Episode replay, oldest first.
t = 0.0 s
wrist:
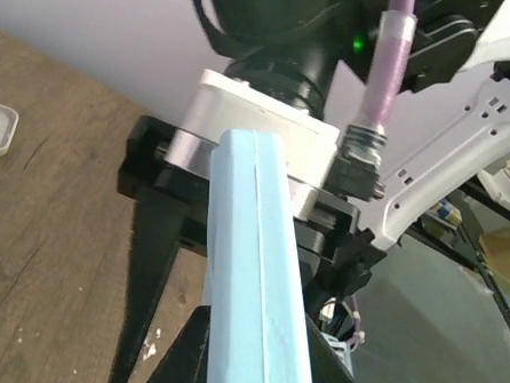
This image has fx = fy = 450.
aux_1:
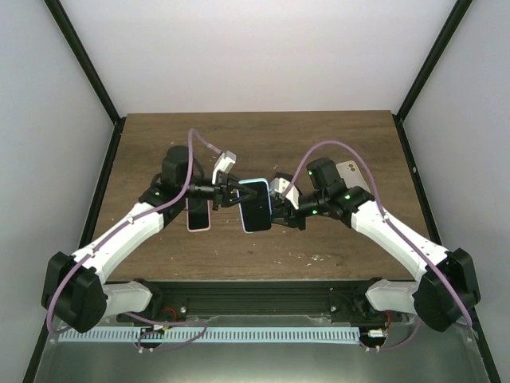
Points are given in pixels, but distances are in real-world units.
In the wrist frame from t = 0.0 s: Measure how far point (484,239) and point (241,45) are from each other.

Roughly 383.5 centimetres.

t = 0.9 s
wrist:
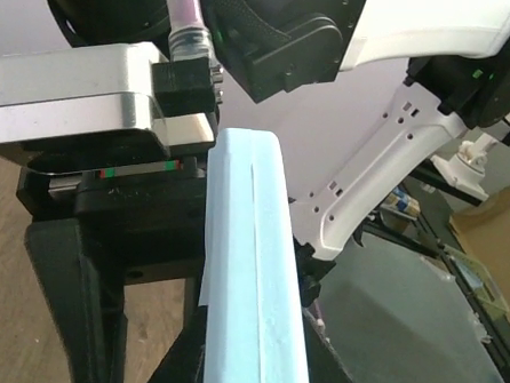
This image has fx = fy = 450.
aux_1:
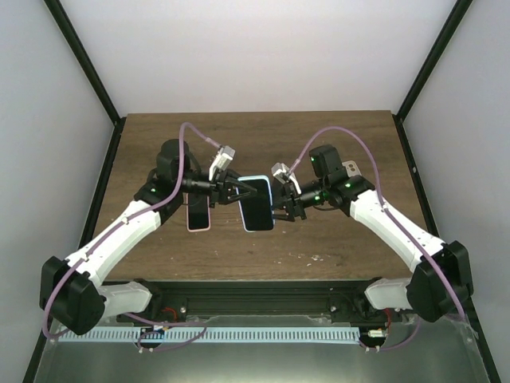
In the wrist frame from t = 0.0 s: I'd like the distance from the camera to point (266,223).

6.9 centimetres from the camera.

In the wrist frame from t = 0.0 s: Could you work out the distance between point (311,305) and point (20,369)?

That's roughly 29.7 centimetres.

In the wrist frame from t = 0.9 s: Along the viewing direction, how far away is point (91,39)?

Its depth is about 19.1 centimetres.

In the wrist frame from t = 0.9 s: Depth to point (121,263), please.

About 19.6 centimetres from the camera.

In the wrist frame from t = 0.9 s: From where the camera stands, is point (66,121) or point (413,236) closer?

Point (66,121).

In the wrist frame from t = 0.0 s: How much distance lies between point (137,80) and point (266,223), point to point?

Close to 70.2 centimetres.

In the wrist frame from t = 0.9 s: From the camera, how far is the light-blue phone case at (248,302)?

5.9 centimetres, roughly.

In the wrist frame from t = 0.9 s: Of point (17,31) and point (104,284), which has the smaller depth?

Should be point (104,284).

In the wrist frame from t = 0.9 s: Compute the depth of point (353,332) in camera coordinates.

Roughly 65.3 centimetres.

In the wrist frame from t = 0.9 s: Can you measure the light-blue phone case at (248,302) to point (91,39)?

Estimated: 17.1 centimetres.

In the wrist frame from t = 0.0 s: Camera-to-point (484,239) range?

Point (484,239) sits about 356.2 centimetres away.

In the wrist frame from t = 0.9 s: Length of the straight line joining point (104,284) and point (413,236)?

Estimated: 93.2 centimetres.

